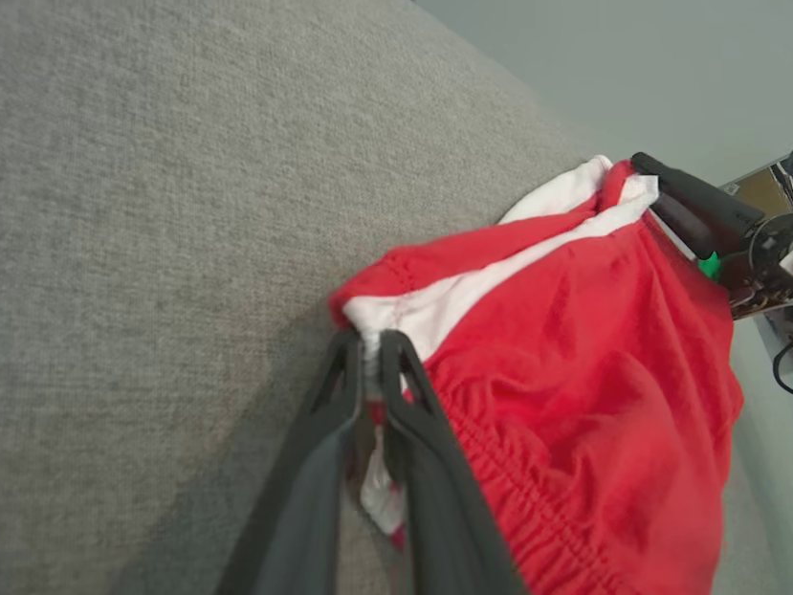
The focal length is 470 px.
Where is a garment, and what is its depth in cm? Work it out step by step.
Location: (562, 319)
Endpoints: (482, 229), (713, 575)
Span in the image = √((713 − 482)² + (575 − 229)²) = 416 px
Physical span ≈ 15.0 cm
Depth = focal length × physical span / span in the image = 470 × 15.0 / 416 = 16.9 cm
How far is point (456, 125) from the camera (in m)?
0.21
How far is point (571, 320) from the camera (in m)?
0.18
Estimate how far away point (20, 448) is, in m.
0.08
